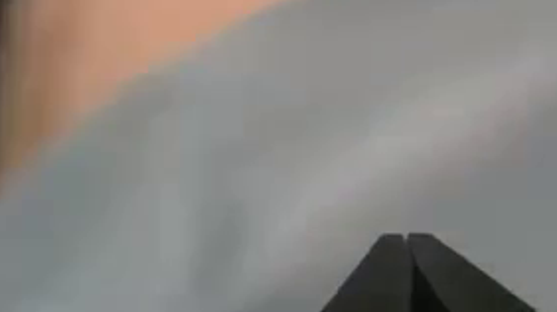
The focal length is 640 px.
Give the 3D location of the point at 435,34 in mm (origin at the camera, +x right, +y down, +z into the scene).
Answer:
(49, -38, 195)

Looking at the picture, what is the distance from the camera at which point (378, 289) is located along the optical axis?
81mm

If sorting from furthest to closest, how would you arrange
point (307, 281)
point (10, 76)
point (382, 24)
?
1. point (10, 76)
2. point (382, 24)
3. point (307, 281)

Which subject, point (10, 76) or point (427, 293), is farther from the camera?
point (10, 76)

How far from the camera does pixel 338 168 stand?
0.190 metres

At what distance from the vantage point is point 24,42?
0.239m

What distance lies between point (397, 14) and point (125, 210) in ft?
0.345

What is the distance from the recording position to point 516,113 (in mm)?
180

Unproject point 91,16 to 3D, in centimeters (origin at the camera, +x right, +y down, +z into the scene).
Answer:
(-6.5, -4.9, 23.4)

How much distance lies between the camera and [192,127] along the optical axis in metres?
0.208

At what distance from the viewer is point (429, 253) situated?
0.094m

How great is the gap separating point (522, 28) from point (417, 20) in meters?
0.032

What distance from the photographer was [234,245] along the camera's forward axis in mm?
192

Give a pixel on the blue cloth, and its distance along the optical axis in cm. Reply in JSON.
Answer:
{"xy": [496, 125], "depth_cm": 18.1}

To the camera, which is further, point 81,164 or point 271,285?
point 81,164

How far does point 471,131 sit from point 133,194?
0.105m

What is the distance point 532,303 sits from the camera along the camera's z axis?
0.533ft

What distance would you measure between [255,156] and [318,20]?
0.050 meters
